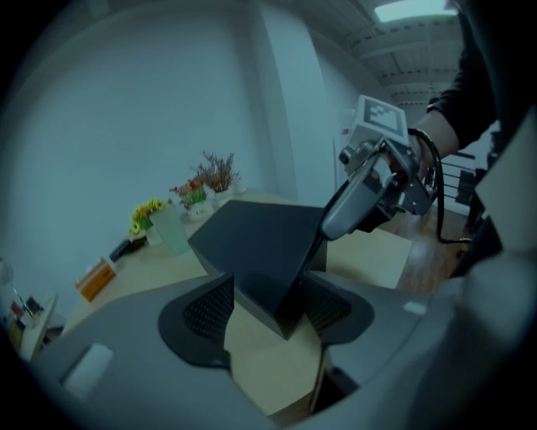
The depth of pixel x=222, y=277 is 8.0 centimetres.
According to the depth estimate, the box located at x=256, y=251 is 13.0 centimetres from the camera.
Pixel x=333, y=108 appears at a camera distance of 112.0 centimetres.
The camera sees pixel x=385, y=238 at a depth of 22.8 centimetres.
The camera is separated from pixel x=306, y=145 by 89.6 centimetres.
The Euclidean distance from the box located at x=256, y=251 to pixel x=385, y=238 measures 29.9 centimetres.
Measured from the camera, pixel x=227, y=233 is 15.8 centimetres away.
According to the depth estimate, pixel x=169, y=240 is 30.1 centimetres from the camera.
